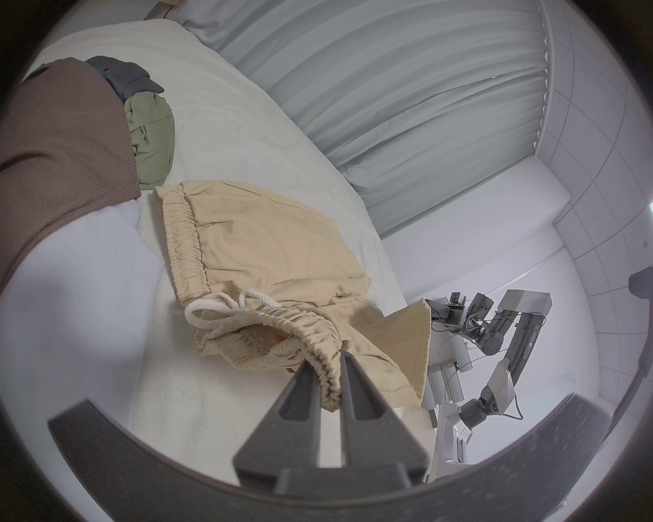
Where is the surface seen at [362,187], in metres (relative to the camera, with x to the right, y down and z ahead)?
(0.328, -0.679, 1.529)

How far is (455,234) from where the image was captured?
1827 mm

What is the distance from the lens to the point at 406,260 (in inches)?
82.64

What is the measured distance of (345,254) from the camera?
1.522 feet

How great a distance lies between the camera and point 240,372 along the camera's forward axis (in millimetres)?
136

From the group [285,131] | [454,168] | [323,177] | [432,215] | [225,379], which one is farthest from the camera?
[432,215]

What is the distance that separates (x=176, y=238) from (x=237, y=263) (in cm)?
6.2

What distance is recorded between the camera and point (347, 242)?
57.2 centimetres

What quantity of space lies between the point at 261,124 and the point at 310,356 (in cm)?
62.4

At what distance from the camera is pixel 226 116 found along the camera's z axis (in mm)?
293

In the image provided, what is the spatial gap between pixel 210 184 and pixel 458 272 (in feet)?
8.357

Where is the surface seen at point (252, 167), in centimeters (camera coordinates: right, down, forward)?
(-14.3, -18.3, 30.4)

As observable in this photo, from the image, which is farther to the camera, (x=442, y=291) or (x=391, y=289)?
(x=442, y=291)

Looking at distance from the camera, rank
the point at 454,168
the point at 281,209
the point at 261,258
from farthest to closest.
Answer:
the point at 454,168 > the point at 281,209 > the point at 261,258

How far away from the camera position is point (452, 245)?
6.049ft

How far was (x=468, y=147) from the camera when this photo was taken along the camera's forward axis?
3.982ft

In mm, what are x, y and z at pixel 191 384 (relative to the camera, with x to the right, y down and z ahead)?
(-105, 97, 100)

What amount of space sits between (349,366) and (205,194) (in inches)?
8.41

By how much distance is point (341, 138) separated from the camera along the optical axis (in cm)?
112.2

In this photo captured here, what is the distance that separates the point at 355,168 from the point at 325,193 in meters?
0.879

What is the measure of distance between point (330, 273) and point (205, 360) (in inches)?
10.06

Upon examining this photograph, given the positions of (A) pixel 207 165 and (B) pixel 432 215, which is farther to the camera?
(B) pixel 432 215

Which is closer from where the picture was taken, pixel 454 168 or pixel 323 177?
pixel 323 177
